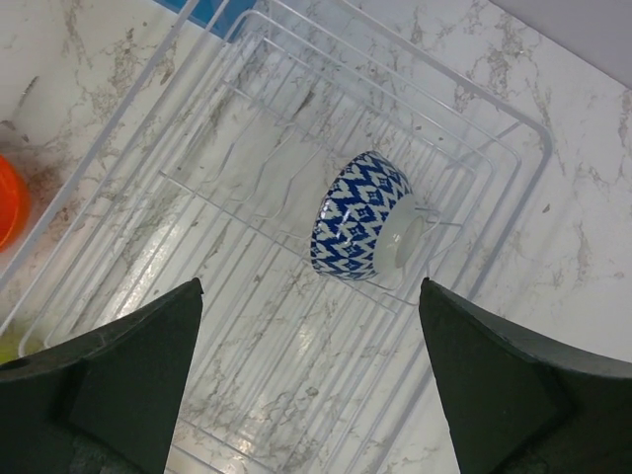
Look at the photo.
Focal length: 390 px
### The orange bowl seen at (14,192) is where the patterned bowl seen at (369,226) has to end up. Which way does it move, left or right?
left

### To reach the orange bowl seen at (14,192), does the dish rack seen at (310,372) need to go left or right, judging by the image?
left

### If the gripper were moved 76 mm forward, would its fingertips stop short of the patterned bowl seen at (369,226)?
Yep

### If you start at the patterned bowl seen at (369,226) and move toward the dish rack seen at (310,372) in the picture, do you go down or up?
down

